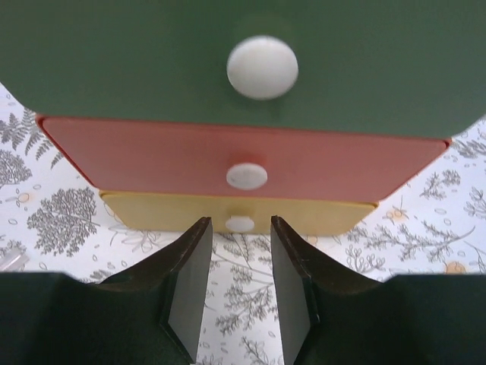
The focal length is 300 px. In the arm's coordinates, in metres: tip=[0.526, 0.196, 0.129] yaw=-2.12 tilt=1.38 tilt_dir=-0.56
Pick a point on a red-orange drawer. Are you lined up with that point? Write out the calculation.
Red-orange drawer: pixel (140, 156)
Going straight down, the gripper lands at: (233, 274)
Gap right in the image ~ -0.051 m
Gap up in the image ~ 0.029 m
Image right, in the arm's axes = (cos(yaw), sin(yaw)) = (cos(-2.12), sin(-2.12)) = (-0.522, -0.853)
Image up, in the arm's axes = (-sin(yaw), cos(yaw)) = (0.853, -0.522)
Move = gap right * image right + gap up * image up = -0.051 * (-0.522, -0.853) + 0.029 * (0.853, -0.522) = (0.051, 0.028) m
Goal = tip + move = (0.526, 0.196) + (0.051, 0.028) = (0.577, 0.224) m
Distance to move = sqrt(0.051**2 + 0.028**2) = 0.058 m
Lined up (within 0.02 m)? 0.058 >= 0.02, so no
